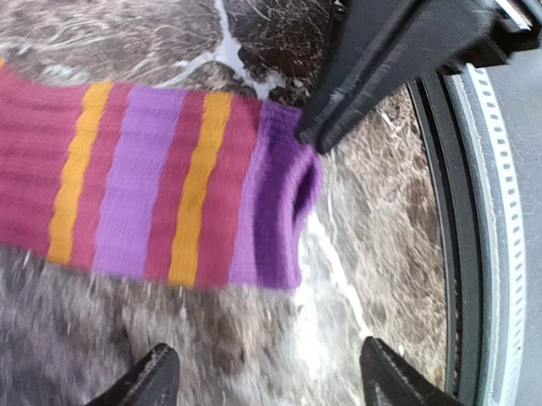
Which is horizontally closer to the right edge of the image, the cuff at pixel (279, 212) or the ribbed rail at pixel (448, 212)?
the ribbed rail
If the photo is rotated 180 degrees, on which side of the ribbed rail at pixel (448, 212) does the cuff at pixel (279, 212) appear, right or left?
right
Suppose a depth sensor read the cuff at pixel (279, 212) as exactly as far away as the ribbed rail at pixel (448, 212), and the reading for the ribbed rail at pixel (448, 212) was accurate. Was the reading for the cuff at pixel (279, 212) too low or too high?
too high
